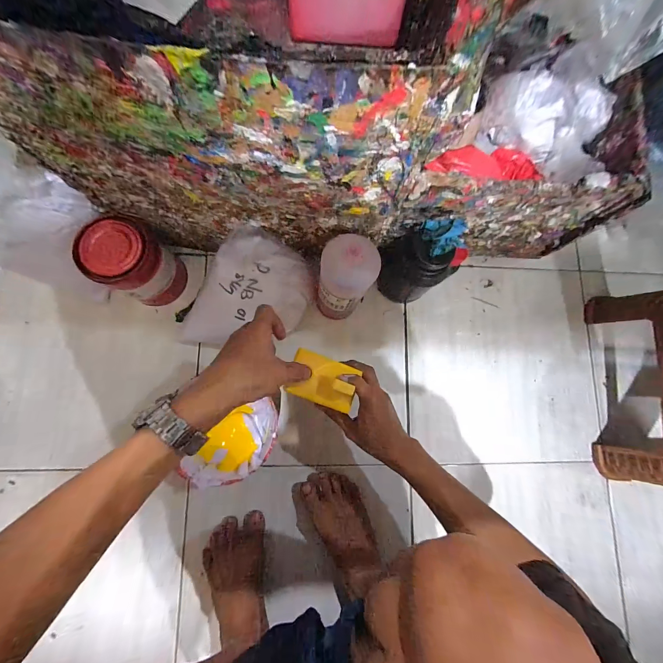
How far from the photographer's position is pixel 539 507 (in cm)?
55.9

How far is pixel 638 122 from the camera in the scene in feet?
1.31

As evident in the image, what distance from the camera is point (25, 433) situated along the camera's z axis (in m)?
0.51

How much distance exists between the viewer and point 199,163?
31.7cm

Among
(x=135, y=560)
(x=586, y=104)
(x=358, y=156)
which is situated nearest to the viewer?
(x=358, y=156)

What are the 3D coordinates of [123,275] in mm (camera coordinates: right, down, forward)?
(-297, -80, 425)

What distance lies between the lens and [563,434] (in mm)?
585

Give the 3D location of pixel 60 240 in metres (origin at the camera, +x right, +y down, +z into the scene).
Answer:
(-0.451, -0.152, 0.494)

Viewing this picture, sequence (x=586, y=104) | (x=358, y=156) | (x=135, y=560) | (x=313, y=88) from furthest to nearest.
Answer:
1. (x=135, y=560)
2. (x=586, y=104)
3. (x=358, y=156)
4. (x=313, y=88)

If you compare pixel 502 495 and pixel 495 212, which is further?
pixel 502 495

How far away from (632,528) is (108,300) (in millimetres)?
1093

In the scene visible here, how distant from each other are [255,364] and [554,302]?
2.167 feet

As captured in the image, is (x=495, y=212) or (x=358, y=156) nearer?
(x=358, y=156)

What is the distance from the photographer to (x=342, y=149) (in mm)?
289

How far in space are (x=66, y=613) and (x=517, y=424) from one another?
0.84m

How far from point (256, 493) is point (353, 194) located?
0.52 m

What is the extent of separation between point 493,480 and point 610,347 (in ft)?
1.25

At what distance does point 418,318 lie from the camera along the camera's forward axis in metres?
0.60

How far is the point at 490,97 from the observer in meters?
0.41

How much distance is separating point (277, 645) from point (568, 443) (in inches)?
23.53

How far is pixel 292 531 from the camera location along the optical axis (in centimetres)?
53.1

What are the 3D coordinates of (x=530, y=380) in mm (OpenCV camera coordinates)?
(404, 99, 603)

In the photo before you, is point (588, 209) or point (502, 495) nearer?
point (588, 209)
